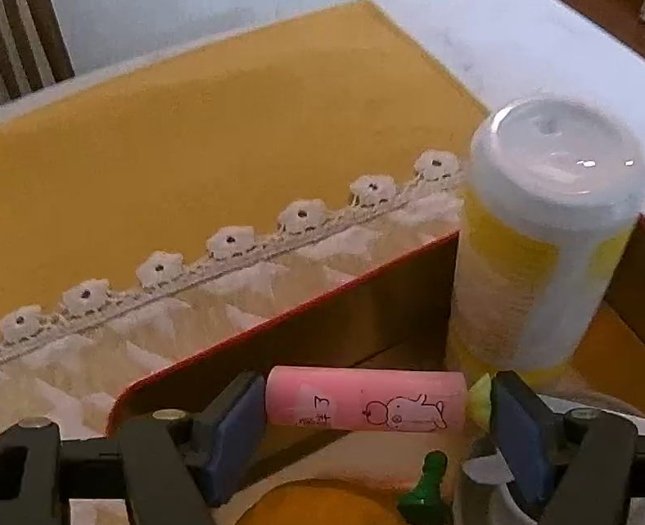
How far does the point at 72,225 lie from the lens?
0.961ft

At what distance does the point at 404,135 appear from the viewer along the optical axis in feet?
1.015

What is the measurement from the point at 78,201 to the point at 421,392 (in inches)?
8.98

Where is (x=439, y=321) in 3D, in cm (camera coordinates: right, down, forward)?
(4.4, 2.2, 22.8)

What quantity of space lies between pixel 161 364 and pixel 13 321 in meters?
0.082

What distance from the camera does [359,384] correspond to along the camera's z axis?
0.485 ft

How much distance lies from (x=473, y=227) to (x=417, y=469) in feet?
0.320

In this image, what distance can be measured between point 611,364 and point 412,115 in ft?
0.555

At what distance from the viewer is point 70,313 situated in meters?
0.259

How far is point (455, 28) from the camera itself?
14.73 inches

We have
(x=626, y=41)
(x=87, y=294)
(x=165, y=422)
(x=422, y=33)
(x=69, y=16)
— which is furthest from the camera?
(x=626, y=41)

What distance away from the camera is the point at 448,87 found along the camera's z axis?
332 mm

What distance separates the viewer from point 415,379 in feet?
0.485

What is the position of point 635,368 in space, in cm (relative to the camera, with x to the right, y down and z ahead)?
(12.0, 4.2, 21.2)

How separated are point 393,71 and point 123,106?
6.43 inches

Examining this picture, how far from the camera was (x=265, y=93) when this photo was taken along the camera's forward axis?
1.119 ft

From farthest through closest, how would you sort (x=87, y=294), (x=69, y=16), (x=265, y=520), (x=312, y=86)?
1. (x=69, y=16)
2. (x=312, y=86)
3. (x=87, y=294)
4. (x=265, y=520)

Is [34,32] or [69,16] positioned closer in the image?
[34,32]

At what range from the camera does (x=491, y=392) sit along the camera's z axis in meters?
0.133

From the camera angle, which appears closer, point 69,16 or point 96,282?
point 96,282

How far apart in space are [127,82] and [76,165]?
0.075m

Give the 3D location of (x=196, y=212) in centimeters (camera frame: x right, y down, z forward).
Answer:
(-6.0, -2.4, 28.9)

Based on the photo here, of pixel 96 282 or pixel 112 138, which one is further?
pixel 112 138
